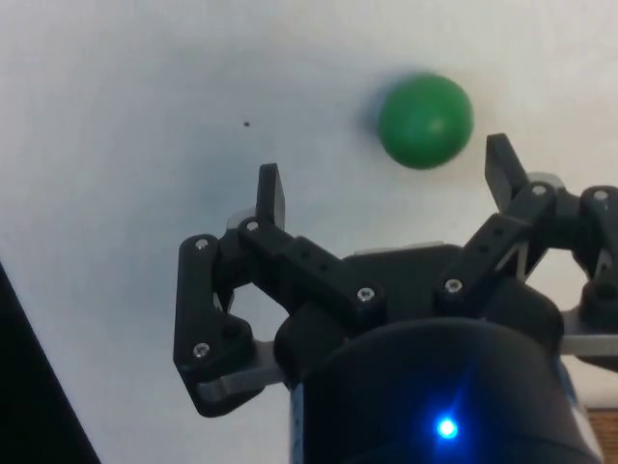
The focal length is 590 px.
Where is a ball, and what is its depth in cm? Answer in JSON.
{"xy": [426, 123], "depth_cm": 24.7}
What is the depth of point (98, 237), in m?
0.360
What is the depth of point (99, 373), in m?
0.445
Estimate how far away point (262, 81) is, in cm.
29.0
